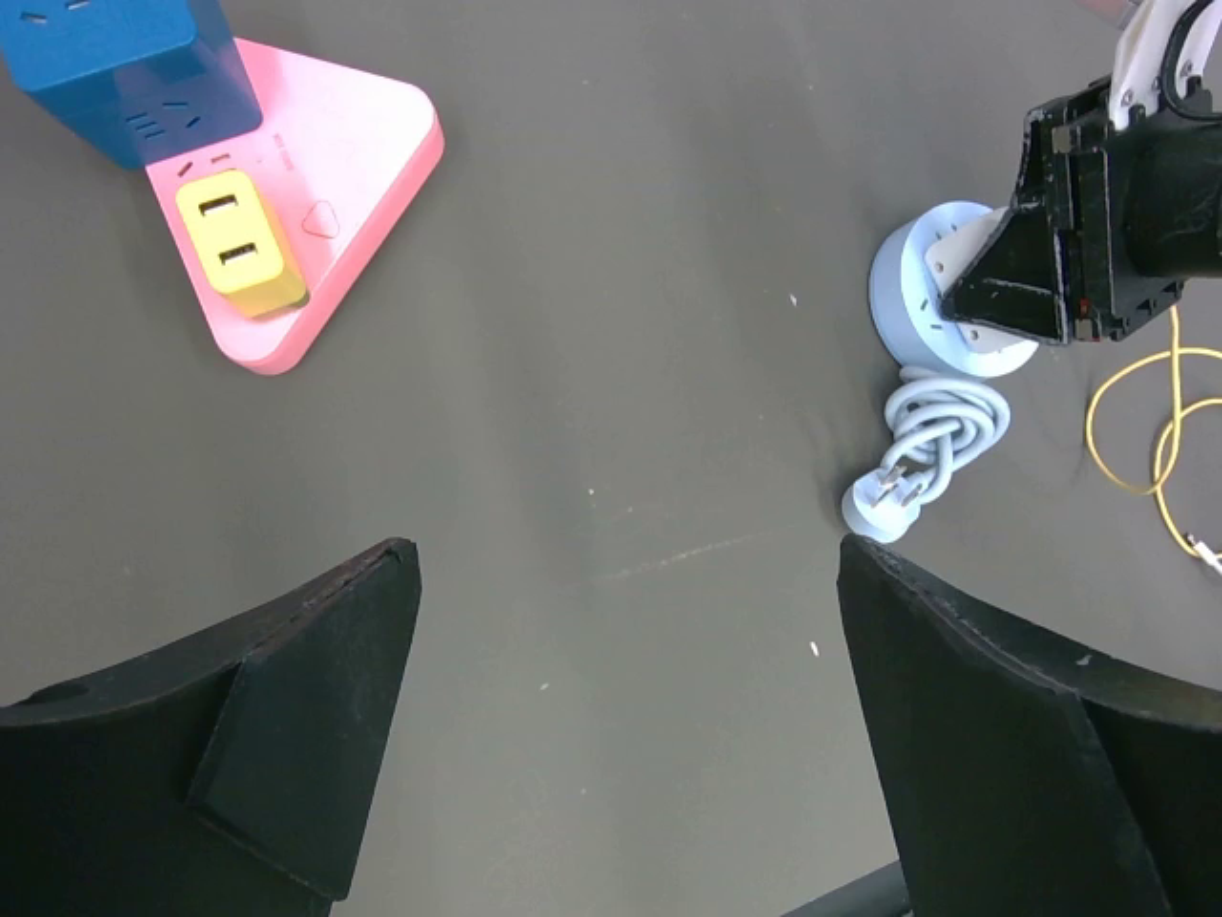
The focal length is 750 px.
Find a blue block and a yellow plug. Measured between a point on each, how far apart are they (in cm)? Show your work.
Blue block: at (142, 75), depth ~ 24.6 cm
Yellow plug: at (239, 239), depth ~ 25.3 cm
Gap across the image ~ 6.1 cm
Depth gap = 25.3 - 24.6 = 0.7 cm
Total distance = sqrt(gap across the image**2 + depth gap**2) = sqrt(6.1**2 + 0.7**2) = 6.1 cm
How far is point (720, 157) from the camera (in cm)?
40.5
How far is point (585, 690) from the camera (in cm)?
34.9
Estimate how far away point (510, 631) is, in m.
0.342
